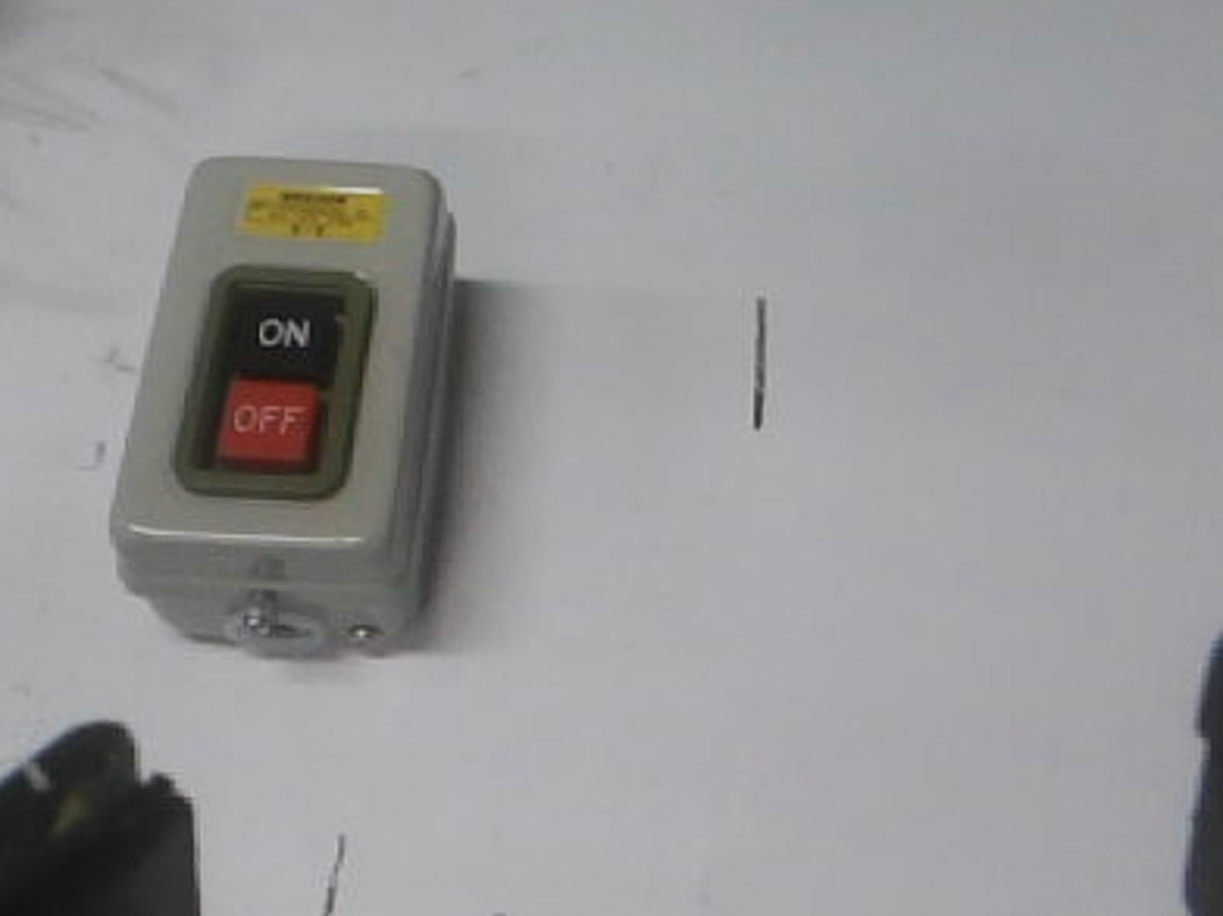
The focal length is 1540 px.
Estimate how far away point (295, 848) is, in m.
0.316
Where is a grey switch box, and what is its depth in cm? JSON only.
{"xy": [273, 501], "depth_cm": 29.9}
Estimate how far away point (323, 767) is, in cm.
32.4
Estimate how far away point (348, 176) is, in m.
0.339
